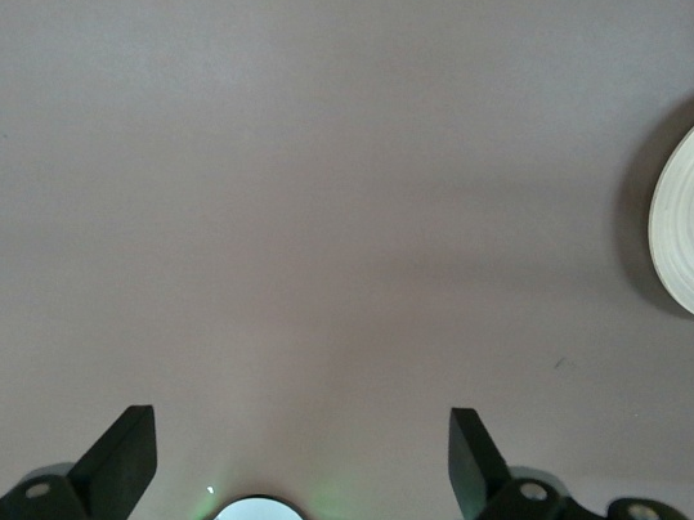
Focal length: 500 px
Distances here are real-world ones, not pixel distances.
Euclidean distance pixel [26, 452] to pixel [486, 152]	29.6 inches
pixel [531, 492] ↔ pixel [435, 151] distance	20.3 inches
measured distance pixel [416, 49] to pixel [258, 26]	7.0 inches
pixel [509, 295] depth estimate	25.2 inches
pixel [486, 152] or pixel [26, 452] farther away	Pixel [26, 452]
